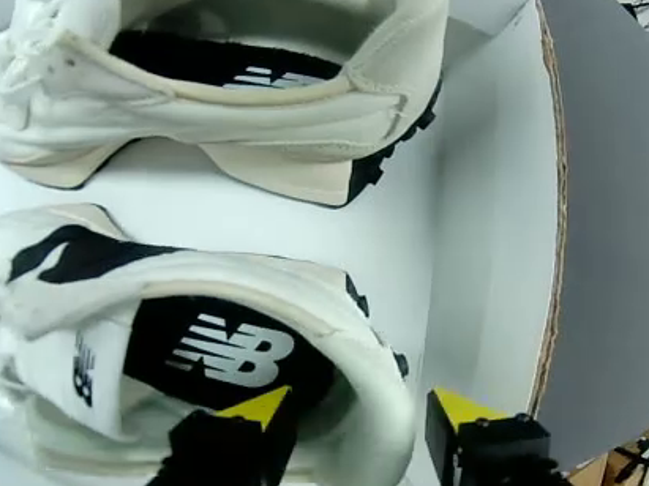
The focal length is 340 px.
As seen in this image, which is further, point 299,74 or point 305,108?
point 299,74

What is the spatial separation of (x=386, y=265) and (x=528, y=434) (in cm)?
13.5

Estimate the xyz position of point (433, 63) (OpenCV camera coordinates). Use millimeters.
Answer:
(37, -65, 102)

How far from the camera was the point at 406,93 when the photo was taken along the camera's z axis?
4.27 inches

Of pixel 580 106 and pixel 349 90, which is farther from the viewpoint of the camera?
pixel 580 106

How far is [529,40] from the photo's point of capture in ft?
0.368

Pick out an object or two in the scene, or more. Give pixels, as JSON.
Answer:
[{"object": "black insole", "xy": [215, 360]}]

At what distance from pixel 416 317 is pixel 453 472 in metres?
0.126

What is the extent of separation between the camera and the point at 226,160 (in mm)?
179

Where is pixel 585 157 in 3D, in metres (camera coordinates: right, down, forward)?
(0.235, -0.087, 0.230)

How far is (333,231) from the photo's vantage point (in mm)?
193

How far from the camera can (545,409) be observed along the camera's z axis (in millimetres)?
217

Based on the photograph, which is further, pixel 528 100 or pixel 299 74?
pixel 299 74

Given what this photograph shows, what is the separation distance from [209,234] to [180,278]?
9.7 cm

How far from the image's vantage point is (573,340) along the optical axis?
0.223m

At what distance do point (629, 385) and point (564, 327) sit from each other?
0.183m

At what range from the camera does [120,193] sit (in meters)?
0.178

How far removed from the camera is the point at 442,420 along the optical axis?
8.8cm
